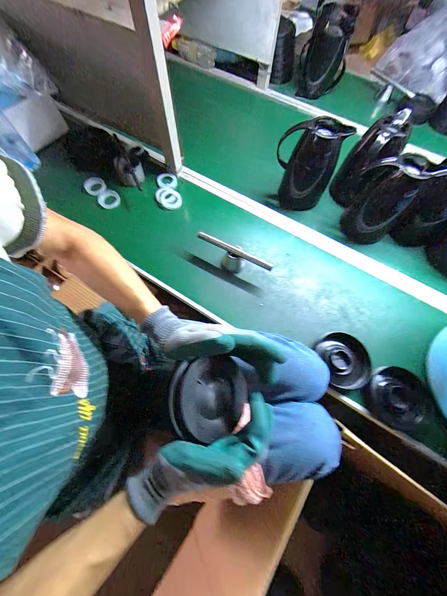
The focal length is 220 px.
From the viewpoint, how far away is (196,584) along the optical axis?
44.7cm

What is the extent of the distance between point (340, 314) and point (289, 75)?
1.020 m

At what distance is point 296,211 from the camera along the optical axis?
0.699m

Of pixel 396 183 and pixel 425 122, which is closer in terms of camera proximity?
pixel 396 183

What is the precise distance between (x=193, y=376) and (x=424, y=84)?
210.8 cm

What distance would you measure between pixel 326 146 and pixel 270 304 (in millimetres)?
423

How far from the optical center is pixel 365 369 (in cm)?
47.8

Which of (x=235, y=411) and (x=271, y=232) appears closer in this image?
(x=235, y=411)

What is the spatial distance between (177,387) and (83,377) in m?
0.127

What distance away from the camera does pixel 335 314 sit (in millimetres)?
553

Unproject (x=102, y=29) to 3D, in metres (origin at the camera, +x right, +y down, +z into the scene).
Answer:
(-0.279, -0.618, 0.508)

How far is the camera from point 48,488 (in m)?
0.216

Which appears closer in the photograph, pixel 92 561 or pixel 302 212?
pixel 92 561

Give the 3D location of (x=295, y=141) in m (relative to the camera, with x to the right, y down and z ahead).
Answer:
(0.181, -0.397, 0.561)

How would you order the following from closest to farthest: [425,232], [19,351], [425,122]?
1. [19,351]
2. [425,232]
3. [425,122]

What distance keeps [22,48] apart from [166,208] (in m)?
0.532

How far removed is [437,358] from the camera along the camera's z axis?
0.477 meters

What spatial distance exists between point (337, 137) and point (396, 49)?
1.322 meters

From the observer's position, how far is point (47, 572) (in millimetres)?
216

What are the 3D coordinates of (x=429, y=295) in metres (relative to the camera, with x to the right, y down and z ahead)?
(0.515, -0.005, 0.556)

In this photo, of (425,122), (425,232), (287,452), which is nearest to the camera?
(287,452)

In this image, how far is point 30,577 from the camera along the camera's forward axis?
8.52 inches

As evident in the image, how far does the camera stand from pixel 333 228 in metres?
0.673
